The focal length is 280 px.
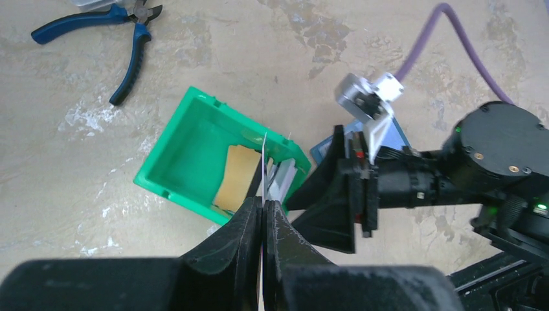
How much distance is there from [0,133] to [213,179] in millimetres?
249

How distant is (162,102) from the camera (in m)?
0.370

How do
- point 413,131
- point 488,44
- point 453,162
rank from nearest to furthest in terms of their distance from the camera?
point 453,162, point 413,131, point 488,44

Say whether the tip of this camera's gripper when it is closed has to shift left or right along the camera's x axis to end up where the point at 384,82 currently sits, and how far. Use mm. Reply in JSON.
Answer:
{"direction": "right", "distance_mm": 94}

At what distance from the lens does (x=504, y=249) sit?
0.245 m

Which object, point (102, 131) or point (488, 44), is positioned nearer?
point (102, 131)

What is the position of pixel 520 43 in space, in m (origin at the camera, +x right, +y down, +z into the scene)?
(0.490, -0.231, 0.558)

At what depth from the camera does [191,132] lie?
0.365 metres

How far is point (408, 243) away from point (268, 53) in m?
0.373

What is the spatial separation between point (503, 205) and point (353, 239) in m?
0.129

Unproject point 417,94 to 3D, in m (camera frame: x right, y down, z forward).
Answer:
(0.241, -0.110, 0.480)

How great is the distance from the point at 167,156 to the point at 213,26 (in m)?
0.208

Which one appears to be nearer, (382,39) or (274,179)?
(274,179)

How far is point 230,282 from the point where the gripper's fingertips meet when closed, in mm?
96

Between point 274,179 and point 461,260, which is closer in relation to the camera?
point 274,179

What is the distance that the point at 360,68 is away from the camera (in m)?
0.454

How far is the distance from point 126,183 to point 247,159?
156 mm

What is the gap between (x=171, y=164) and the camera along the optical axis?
1.143ft

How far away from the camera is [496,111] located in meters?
0.204

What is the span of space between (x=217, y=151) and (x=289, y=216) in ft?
0.453

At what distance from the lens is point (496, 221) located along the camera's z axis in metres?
0.239

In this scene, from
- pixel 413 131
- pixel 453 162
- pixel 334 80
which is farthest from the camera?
pixel 413 131

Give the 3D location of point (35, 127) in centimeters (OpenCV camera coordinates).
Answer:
(-29.1, -3.7, 33.0)

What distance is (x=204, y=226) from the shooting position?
36.9cm

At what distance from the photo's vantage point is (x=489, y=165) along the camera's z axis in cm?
19.2

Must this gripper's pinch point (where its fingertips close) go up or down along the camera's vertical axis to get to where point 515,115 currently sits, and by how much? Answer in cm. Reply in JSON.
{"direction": "up", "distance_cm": 5.5}

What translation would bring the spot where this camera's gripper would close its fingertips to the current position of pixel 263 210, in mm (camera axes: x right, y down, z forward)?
(0, 3, -4)
